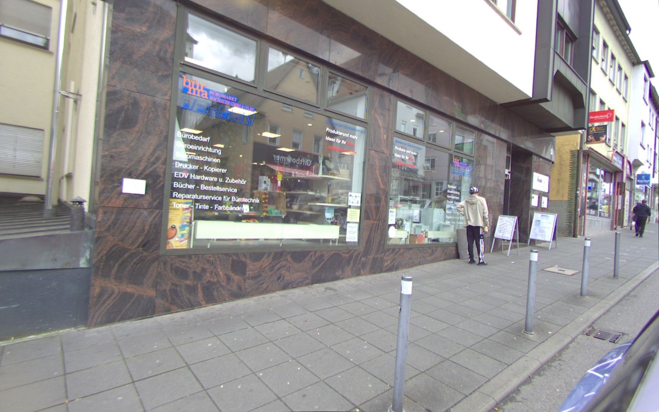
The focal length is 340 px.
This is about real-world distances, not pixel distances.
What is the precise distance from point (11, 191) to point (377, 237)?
11.8 meters

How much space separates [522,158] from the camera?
443 inches

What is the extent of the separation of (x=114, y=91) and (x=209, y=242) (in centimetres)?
196

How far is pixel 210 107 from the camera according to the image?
4.16 metres

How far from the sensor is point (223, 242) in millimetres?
4826

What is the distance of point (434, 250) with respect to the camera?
7429 mm

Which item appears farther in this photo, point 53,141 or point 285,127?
point 285,127

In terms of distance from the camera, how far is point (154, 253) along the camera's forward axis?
3.81 metres

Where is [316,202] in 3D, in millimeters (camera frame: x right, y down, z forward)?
(-144, 5, 6147)

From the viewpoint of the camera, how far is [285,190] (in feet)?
23.6

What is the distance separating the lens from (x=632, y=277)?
6938 mm

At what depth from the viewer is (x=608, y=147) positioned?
16.9 m

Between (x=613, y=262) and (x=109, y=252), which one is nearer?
(x=109, y=252)

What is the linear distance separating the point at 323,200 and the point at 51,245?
4.01m

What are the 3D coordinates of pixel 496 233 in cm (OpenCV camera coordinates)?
(468, 82, 931)

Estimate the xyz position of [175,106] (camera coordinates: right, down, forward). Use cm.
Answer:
(-172, -106, 393)

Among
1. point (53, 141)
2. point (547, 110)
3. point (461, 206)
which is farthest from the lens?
point (547, 110)

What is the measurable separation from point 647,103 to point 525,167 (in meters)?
16.7

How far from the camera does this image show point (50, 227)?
4043 millimetres

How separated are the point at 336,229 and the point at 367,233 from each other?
62 centimetres

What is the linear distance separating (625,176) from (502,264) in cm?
1662

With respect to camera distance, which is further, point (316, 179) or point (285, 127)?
point (285, 127)

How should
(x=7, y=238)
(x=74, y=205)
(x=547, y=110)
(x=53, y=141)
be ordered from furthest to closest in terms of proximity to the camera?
(x=547, y=110)
(x=53, y=141)
(x=74, y=205)
(x=7, y=238)
